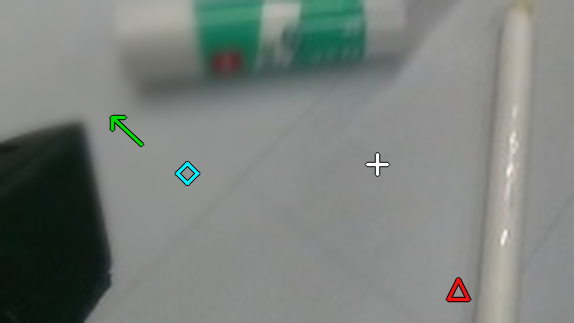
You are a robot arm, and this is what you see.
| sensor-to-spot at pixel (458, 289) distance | 19.7 centimeters. |
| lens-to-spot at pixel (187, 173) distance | 21.7 centimeters. |
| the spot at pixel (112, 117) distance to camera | 22.7 centimeters. |
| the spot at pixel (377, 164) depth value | 21.8 centimeters. |
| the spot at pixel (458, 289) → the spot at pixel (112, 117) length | 13.0 centimeters. |
